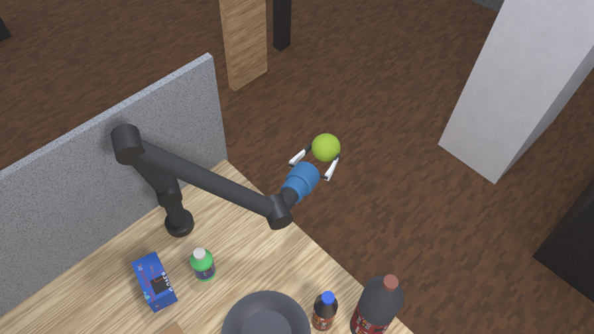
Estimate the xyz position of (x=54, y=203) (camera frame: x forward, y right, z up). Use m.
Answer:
(1.061, -0.556, -0.083)

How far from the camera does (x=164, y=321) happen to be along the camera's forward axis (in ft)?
3.874

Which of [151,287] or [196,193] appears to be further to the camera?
[196,193]

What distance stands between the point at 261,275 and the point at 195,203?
11.93 inches

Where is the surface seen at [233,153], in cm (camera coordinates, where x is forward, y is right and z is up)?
(254.2, -34.7, 7.4)

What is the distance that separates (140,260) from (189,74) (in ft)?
1.609

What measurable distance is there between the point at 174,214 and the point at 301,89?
5.746ft

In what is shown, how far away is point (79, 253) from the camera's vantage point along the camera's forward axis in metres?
1.244

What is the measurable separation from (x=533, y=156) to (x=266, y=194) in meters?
1.512

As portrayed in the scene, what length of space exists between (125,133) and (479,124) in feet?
6.095

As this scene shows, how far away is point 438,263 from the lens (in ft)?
7.260

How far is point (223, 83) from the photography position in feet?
9.336

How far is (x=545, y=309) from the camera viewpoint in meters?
2.103

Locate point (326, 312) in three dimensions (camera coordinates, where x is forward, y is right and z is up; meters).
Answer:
(1.074, 0.068, -0.337)

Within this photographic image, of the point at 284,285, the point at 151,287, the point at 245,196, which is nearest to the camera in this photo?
the point at 245,196

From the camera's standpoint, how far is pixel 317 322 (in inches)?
44.62

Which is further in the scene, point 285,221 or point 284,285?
point 284,285

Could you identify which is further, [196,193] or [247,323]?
[196,193]

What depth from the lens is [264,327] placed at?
1.178 metres

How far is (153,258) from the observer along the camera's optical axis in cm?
119.7

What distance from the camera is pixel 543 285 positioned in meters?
2.168

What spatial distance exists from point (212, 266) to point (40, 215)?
42.1cm

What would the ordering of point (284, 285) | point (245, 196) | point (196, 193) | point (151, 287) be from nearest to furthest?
point (245, 196), point (151, 287), point (284, 285), point (196, 193)
